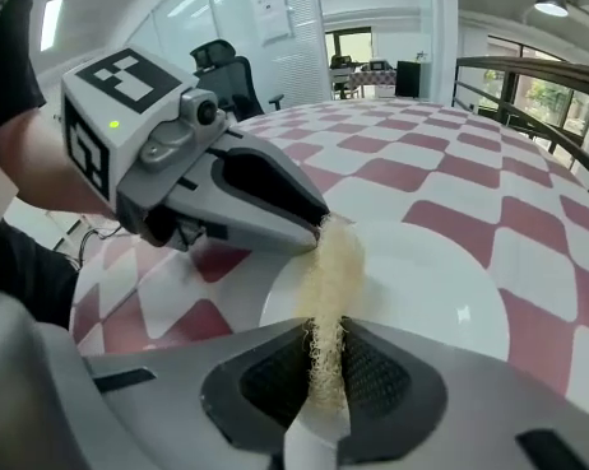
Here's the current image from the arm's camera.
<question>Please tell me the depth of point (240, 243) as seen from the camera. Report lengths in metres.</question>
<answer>0.130</answer>
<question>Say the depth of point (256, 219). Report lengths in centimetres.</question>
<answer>11.7</answer>
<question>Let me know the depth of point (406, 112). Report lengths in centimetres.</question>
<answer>39.3</answer>
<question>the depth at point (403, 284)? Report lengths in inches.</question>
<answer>4.6</answer>
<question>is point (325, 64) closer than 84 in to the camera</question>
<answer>Yes</answer>
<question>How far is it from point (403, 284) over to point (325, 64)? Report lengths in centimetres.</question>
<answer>184.7</answer>
